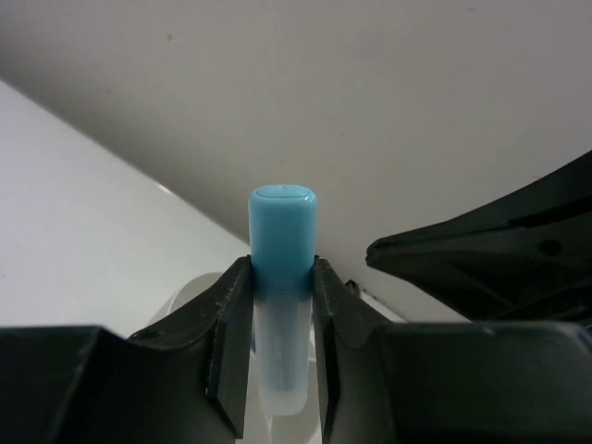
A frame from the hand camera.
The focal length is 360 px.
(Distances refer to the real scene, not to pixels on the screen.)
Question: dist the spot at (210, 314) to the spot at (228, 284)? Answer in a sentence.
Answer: That's roughly 25mm.

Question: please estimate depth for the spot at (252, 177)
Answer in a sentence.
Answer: I'd estimate 562mm.

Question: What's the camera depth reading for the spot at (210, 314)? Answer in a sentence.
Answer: It's 88mm away.

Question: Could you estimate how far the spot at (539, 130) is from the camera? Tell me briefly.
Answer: Approximately 507mm.

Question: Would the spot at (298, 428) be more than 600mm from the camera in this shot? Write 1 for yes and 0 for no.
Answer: 0

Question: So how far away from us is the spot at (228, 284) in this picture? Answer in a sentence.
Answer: The camera is 113mm from the spot at (228, 284).

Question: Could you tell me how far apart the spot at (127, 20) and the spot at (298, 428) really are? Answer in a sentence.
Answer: I get 491mm.

